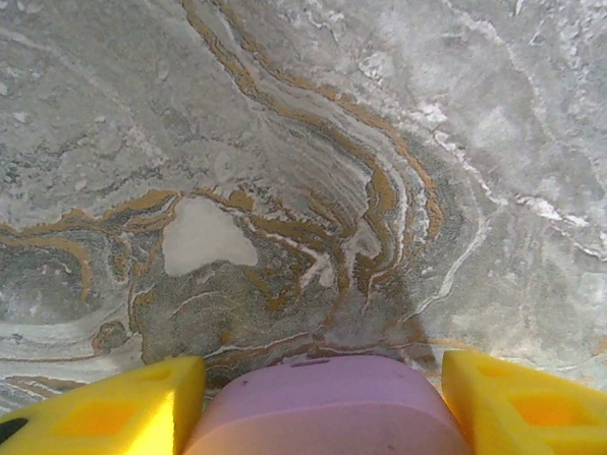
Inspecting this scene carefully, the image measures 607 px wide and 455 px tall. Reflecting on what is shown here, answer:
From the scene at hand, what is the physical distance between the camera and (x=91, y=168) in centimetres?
9.0

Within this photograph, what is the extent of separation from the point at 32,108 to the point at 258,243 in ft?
0.188

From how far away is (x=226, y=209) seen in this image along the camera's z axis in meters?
0.090

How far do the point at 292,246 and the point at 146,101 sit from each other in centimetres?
4.5

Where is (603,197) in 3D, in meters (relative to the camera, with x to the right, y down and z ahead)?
(0.068, -0.007, 0.087)

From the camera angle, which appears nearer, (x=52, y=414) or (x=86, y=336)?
(x=52, y=414)

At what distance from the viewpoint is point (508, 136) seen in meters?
0.086

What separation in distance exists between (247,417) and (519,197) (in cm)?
7.3

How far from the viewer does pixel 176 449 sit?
7.8 centimetres

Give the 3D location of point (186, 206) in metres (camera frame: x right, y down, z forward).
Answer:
(-0.026, -0.005, 0.090)

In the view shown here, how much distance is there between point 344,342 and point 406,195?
37 mm

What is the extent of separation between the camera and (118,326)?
0.315 ft

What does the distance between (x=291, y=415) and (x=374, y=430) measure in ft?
0.048

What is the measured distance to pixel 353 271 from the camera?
92 mm

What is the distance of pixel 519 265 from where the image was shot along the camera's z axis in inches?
3.56

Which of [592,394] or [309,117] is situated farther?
[309,117]

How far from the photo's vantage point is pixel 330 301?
3.67 inches

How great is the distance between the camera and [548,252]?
0.090 metres

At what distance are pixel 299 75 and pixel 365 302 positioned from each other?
53 millimetres

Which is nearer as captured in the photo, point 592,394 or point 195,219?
point 592,394

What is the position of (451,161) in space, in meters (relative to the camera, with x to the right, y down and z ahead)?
(0.033, -0.015, 0.087)
